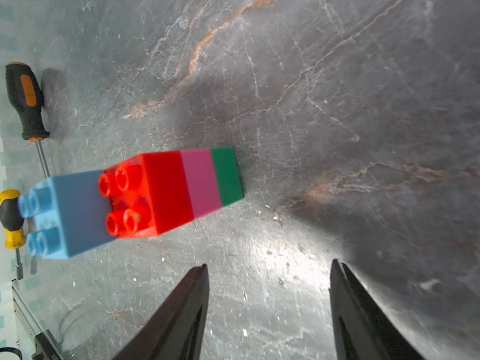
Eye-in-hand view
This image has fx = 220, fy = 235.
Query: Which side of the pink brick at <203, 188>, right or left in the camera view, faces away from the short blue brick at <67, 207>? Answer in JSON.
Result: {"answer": "right"}
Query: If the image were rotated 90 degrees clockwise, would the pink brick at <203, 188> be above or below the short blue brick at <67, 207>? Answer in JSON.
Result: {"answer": "below"}
